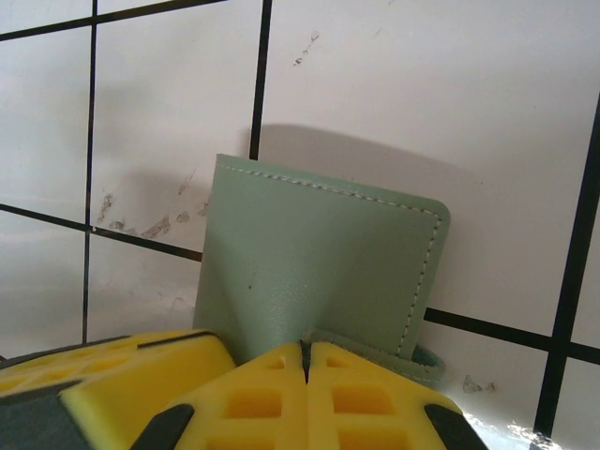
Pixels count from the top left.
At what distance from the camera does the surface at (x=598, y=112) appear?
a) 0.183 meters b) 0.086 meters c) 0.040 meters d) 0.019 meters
b) 0.086 meters
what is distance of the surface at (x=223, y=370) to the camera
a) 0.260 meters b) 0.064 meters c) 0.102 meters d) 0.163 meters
c) 0.102 meters
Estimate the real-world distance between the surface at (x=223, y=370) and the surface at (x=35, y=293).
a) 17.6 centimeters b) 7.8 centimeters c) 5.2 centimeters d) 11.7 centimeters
a) 17.6 centimeters
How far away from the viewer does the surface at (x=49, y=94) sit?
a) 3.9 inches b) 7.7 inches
b) 7.7 inches
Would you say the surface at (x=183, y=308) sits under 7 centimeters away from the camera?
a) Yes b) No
b) No
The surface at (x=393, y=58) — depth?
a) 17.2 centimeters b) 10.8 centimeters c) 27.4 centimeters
b) 10.8 centimeters
